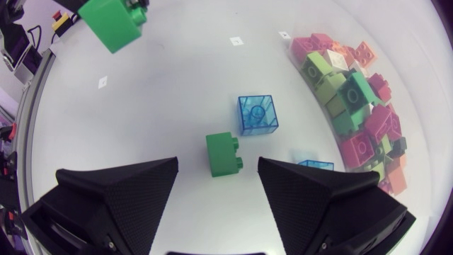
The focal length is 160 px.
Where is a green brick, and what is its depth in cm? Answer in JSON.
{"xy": [225, 163], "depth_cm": 11.1}
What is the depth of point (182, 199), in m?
0.13
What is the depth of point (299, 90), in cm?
17.2
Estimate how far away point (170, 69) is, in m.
0.18
